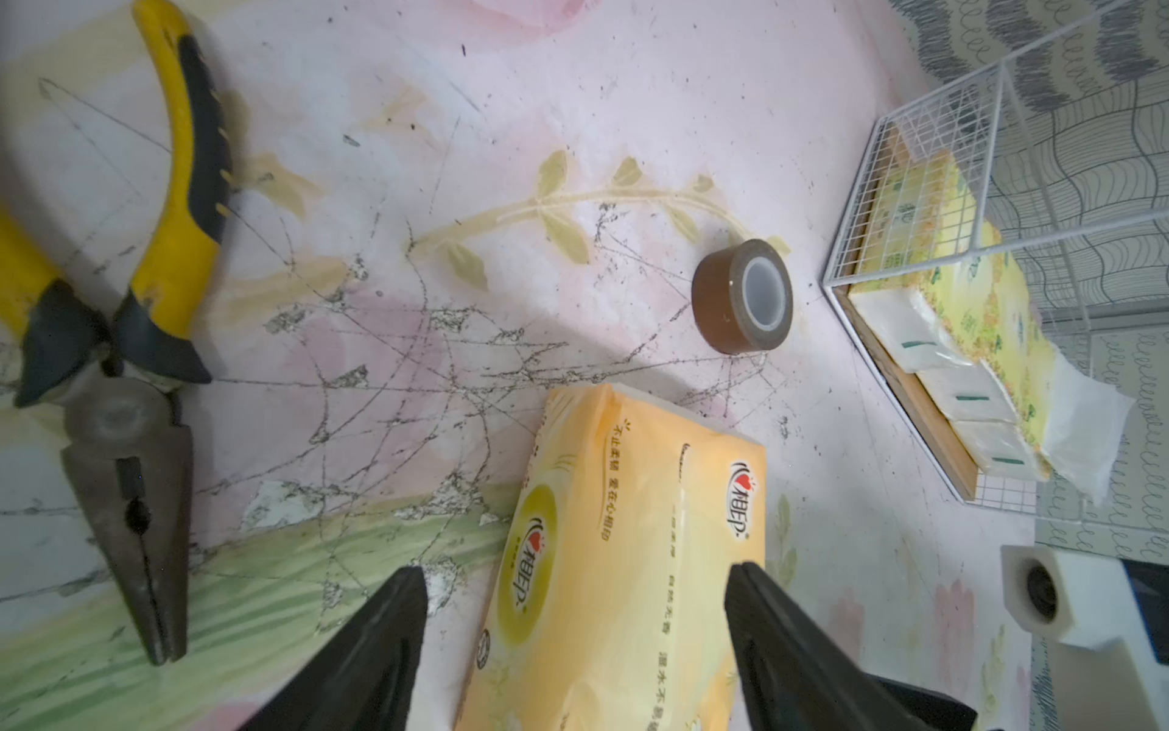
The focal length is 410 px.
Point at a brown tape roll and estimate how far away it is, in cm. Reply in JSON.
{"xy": [740, 287], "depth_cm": 21.0}
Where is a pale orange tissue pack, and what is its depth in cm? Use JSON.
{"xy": [603, 650], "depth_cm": 11.7}
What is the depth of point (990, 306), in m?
0.31
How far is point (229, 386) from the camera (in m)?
0.12
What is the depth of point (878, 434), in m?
0.33
